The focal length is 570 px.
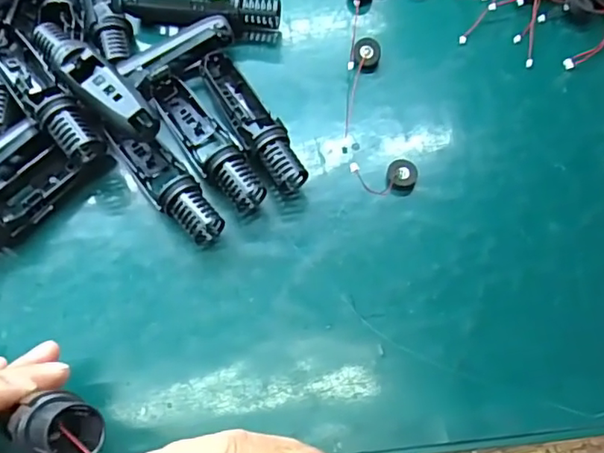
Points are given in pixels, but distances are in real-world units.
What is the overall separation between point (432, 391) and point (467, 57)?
25.6 centimetres

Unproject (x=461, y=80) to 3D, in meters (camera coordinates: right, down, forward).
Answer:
(0.121, -0.111, 0.433)

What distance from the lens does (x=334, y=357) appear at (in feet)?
1.147

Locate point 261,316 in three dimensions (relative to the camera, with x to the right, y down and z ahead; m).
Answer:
(-0.026, 0.057, 0.360)

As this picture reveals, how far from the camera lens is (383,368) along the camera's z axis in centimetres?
34.5

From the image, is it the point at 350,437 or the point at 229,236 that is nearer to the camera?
the point at 350,437

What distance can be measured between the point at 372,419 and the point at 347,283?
0.276ft

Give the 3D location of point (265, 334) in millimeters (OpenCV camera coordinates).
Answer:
(-23, 67, 356)

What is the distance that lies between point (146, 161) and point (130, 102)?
0.052 metres

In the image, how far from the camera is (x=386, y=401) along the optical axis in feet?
1.111

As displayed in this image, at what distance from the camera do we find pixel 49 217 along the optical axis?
0.393 metres

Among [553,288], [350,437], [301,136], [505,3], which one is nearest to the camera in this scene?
[350,437]

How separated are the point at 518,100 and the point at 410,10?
116 millimetres

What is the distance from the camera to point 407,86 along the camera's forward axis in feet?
1.419

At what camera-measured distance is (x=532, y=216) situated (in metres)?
0.386

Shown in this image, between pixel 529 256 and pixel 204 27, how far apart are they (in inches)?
10.91

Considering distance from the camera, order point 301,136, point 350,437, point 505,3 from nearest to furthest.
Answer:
1. point 350,437
2. point 301,136
3. point 505,3

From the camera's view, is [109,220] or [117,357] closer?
[117,357]

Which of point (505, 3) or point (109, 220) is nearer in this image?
point (109, 220)

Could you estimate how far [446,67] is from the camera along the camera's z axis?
43.8 cm

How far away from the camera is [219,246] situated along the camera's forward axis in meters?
0.383

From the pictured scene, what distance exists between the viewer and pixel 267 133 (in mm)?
384

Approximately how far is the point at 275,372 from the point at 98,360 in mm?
109
